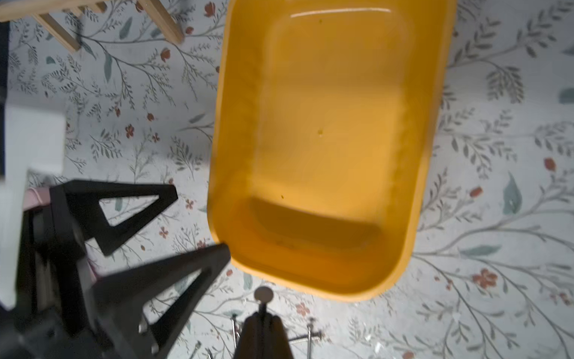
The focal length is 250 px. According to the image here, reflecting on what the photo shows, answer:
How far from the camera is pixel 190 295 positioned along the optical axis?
0.502 feet

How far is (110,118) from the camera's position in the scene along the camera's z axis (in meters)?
0.33

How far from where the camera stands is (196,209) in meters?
0.30

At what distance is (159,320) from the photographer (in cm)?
14.6

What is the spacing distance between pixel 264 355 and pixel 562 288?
0.858 ft

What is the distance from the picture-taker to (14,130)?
0.09 meters

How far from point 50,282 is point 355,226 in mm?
227

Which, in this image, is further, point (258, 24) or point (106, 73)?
point (106, 73)

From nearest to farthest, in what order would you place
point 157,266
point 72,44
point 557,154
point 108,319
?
1. point 108,319
2. point 157,266
3. point 557,154
4. point 72,44

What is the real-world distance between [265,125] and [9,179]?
203 mm

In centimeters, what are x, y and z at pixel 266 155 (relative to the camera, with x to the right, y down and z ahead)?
(-2.3, -2.4, 27.0)

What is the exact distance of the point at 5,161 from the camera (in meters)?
0.09

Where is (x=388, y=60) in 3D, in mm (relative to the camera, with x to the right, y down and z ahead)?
(89, -99, 235)

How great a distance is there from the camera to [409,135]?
223mm

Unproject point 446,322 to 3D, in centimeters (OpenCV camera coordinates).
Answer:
(14.0, 11.8, 23.2)

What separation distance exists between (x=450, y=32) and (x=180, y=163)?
0.28m

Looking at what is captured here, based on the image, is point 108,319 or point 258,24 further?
point 258,24

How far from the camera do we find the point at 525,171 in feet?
0.71

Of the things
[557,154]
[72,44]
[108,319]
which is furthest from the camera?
[72,44]

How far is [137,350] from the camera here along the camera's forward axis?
120 millimetres

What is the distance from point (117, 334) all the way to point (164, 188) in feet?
0.41

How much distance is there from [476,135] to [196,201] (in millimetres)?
284
